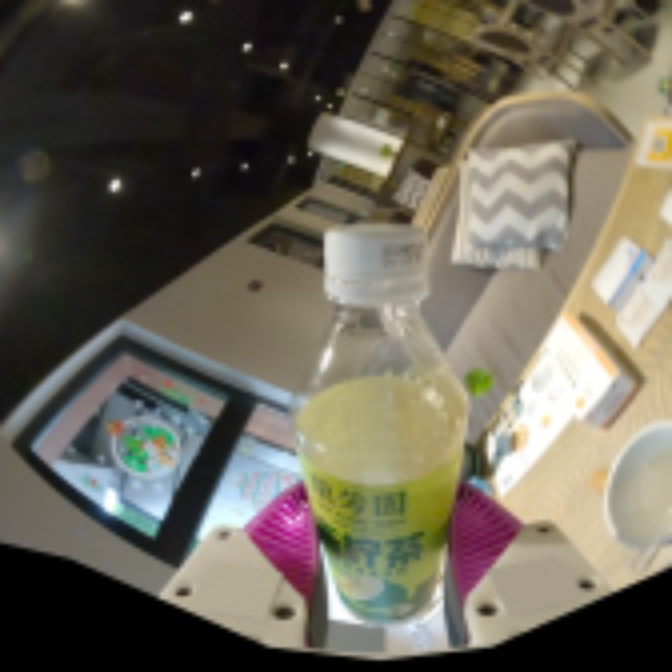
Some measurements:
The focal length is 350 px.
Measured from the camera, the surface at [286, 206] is 484.7 cm away.
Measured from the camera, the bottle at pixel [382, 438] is 8.6 cm away.
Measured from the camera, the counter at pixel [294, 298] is 303.0 cm away.
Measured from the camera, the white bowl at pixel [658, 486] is 15.5 cm away.
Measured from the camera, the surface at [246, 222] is 381.1 cm away.
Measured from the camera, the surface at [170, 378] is 189.5 cm away.
